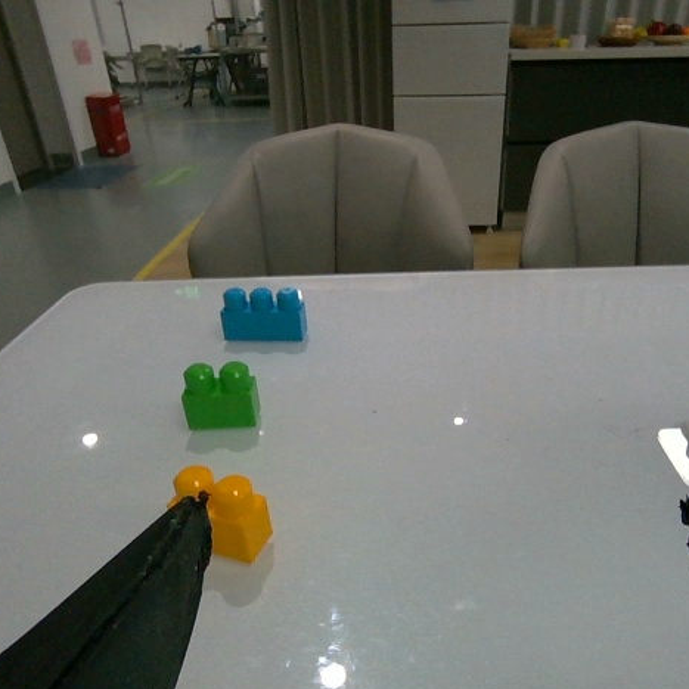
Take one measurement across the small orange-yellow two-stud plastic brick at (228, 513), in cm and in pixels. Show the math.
True span ≈ 7.8 cm
Endpoints: (185, 468), (262, 548)
Span in pixels = √((262 - 185)² + (548 - 468)²) = 111 px
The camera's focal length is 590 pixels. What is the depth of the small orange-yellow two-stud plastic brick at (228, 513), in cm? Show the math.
Depth = focal length · true span / span in pixels = 590 · 7.8 / 111 = 41.5 cm
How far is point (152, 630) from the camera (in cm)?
8.0
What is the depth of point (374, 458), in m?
0.512
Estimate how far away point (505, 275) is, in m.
0.888
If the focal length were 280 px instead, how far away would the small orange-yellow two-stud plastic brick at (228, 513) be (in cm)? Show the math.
Depth = focal length · true span / span in pixels = 280 · 7.8 / 111 = 19.7 cm
